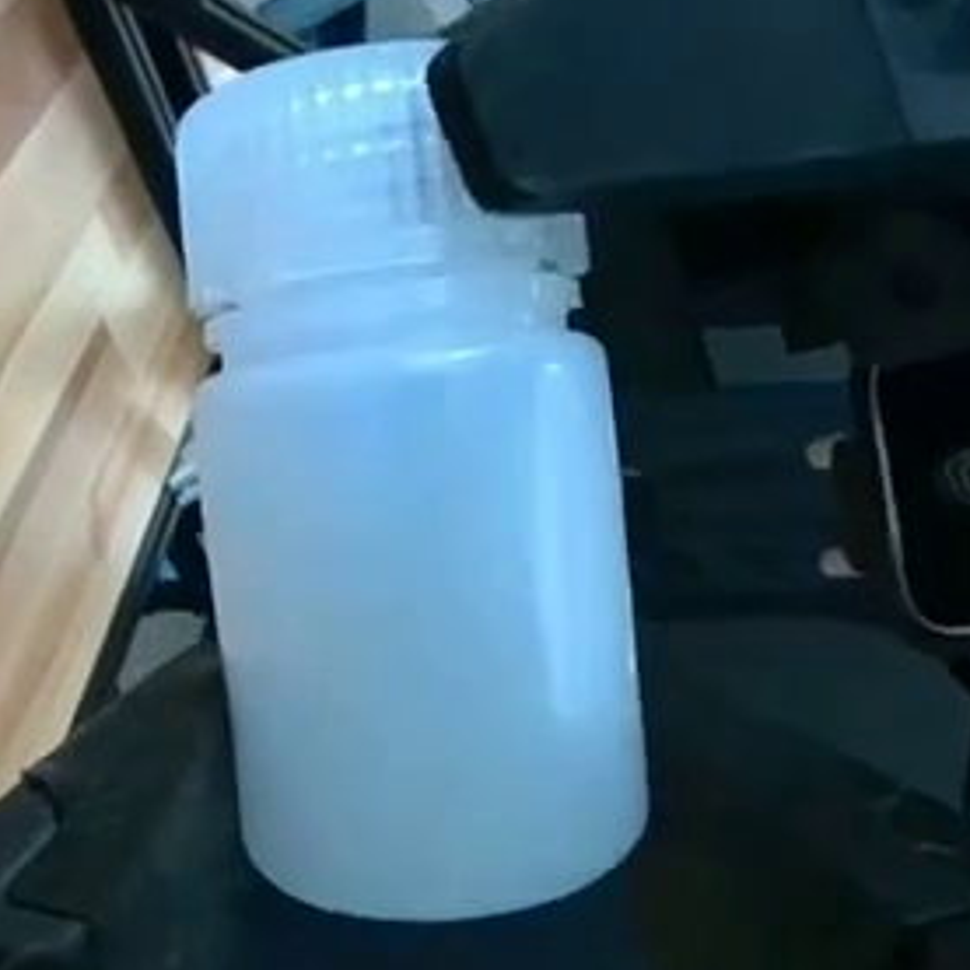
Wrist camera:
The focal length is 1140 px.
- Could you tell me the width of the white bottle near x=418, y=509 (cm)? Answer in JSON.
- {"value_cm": 3.2}
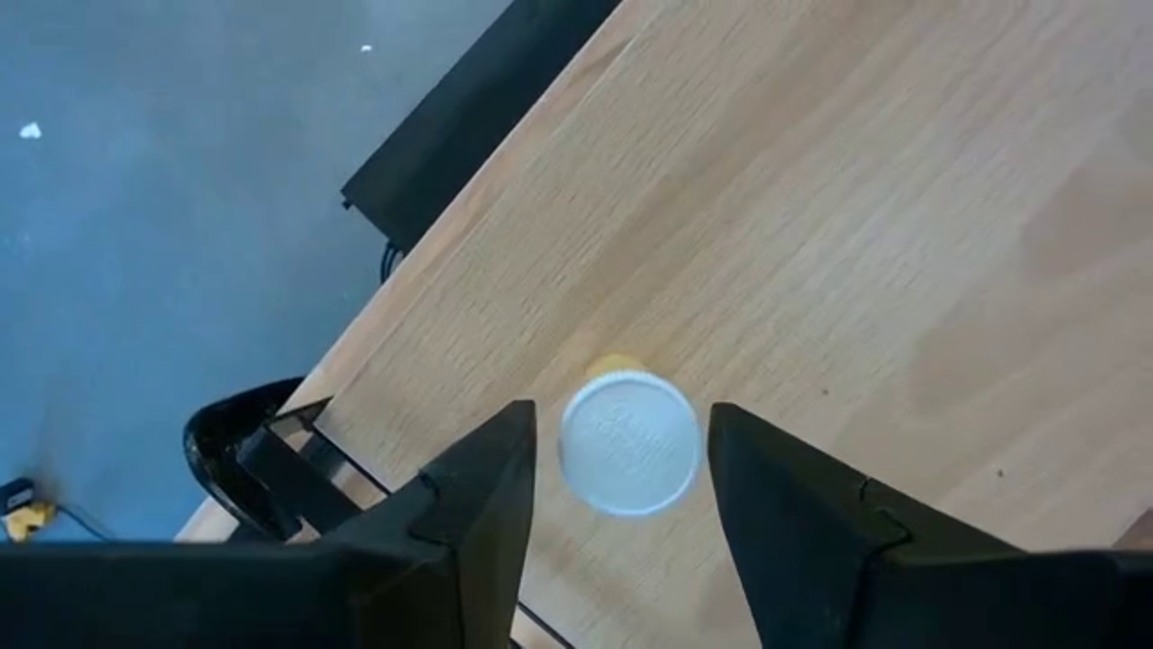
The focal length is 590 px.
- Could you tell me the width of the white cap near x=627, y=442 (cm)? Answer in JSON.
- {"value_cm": 2.7}
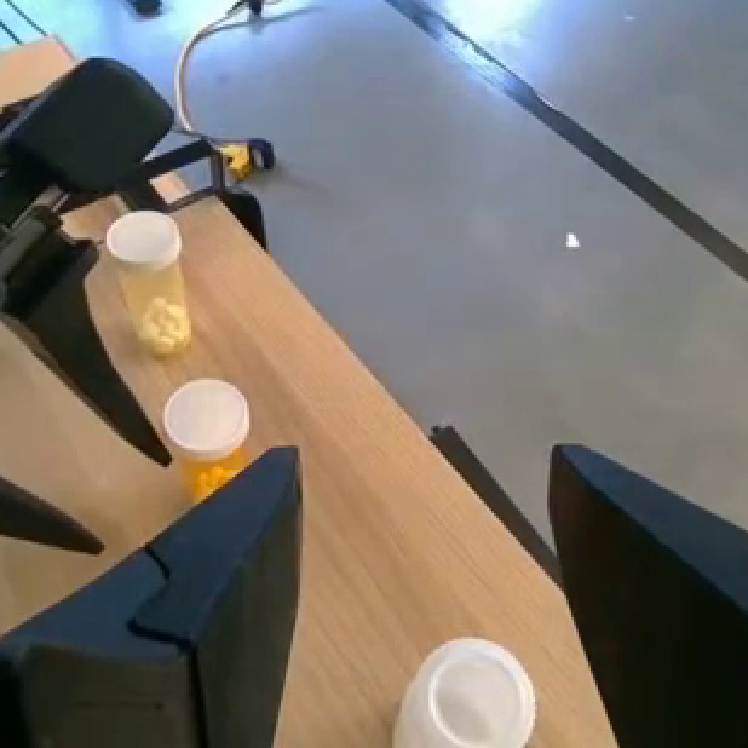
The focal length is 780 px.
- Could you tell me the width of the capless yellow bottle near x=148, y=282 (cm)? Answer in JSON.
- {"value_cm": 2.3}
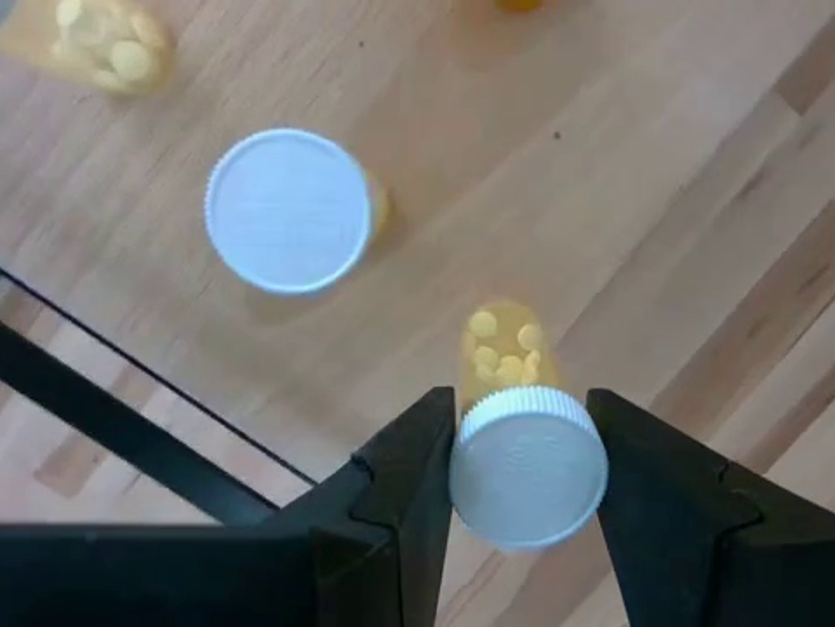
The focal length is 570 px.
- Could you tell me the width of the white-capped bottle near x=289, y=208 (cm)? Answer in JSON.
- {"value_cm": 2.6}
